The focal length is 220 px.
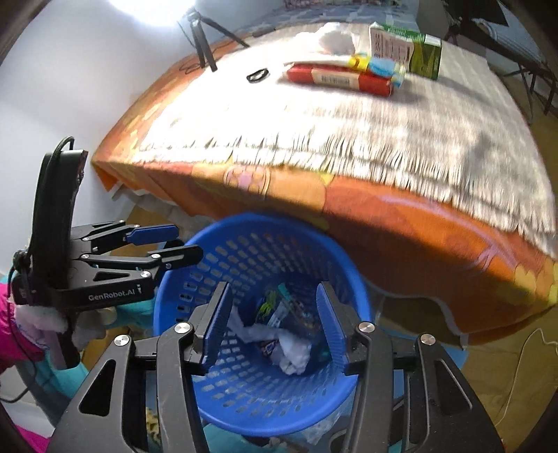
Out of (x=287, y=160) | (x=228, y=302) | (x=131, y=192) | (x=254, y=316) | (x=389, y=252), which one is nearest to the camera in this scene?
(x=228, y=302)

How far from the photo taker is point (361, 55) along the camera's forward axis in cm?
17.4

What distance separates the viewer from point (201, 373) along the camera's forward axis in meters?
0.06

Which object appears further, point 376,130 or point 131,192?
point 131,192

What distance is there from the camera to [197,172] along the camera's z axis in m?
0.23

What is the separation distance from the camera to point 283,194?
182 millimetres

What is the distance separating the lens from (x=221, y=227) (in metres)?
0.25

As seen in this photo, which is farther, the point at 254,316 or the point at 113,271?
the point at 254,316

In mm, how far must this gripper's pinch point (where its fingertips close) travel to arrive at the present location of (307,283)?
281

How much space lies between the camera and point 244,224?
244 mm

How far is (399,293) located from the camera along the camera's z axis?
253 millimetres

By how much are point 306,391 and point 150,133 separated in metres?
0.50

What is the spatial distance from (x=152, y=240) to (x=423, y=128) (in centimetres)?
30.1

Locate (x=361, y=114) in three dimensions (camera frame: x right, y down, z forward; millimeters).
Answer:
(90, -120, 185)

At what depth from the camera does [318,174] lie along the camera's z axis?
0.584 feet

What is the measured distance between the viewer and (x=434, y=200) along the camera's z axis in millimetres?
137

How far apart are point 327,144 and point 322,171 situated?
0.03m

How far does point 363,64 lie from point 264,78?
160 millimetres

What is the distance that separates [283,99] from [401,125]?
0.14 metres

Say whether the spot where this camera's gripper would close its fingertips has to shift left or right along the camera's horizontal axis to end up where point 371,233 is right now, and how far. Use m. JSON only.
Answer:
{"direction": "right", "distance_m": 0.075}

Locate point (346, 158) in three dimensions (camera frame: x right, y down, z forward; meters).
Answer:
(0.064, -0.065, 0.175)

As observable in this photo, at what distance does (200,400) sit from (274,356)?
0.20 m

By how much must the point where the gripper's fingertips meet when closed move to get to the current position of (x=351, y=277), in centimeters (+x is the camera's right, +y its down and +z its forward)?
(6.6, 0.4, 4.9)

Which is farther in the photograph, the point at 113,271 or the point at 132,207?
the point at 132,207

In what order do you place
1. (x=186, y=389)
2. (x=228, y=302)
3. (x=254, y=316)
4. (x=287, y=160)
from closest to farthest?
(x=186, y=389)
(x=228, y=302)
(x=287, y=160)
(x=254, y=316)

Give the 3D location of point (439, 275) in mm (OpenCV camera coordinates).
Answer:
(147, 38, 147)

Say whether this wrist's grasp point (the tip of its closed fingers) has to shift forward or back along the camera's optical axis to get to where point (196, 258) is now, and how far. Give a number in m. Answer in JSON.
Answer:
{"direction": "forward", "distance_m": 0.052}
